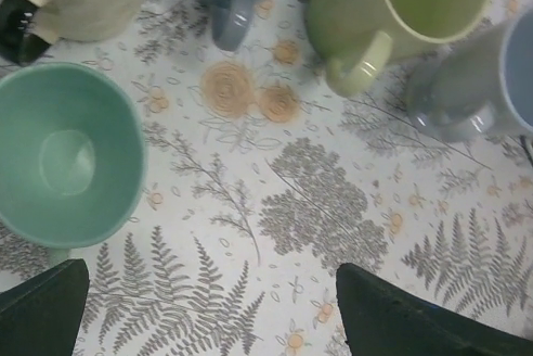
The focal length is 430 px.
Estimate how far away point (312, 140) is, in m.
0.328
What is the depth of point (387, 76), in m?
0.344
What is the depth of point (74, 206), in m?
0.268
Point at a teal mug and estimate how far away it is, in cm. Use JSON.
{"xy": [61, 149], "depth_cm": 27.4}
